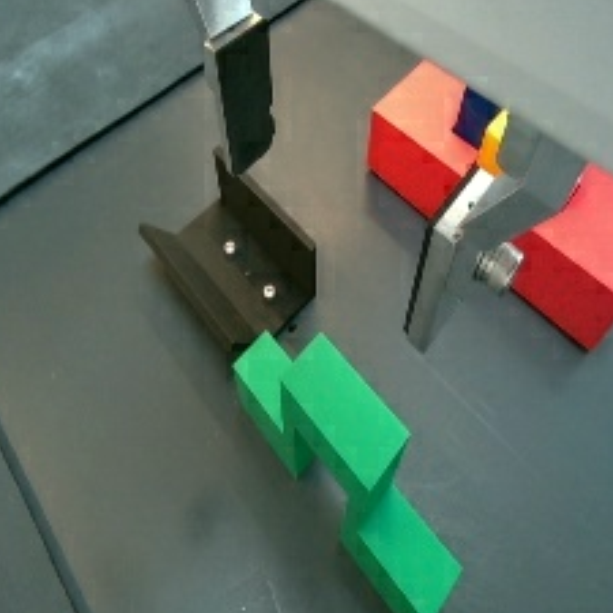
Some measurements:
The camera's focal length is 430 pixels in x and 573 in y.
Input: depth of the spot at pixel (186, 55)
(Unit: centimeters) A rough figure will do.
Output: about 49 centimeters
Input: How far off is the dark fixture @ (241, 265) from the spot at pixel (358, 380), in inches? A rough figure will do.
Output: about 7 inches
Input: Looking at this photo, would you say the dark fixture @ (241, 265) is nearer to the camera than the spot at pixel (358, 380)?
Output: nope
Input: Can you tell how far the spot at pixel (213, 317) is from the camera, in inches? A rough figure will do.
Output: about 12 inches
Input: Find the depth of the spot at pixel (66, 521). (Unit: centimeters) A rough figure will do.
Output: about 28 centimeters
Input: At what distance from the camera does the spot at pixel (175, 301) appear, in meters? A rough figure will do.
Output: about 0.36 meters
